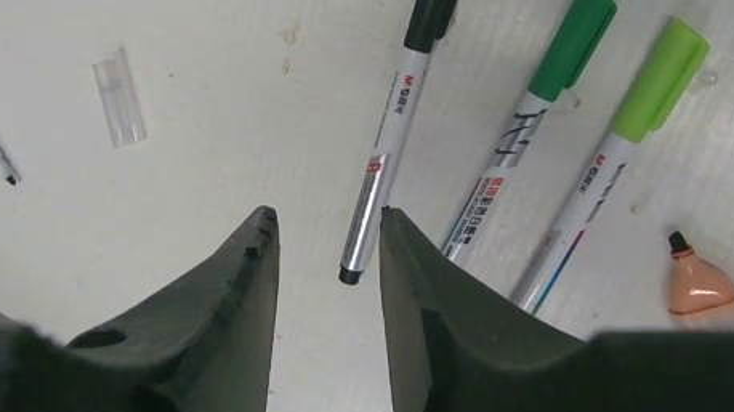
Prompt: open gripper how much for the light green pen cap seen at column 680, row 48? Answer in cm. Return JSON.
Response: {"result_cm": 1.4}

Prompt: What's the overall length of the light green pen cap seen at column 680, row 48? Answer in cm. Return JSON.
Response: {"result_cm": 4.0}

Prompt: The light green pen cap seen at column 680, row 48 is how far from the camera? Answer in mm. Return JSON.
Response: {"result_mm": 199}

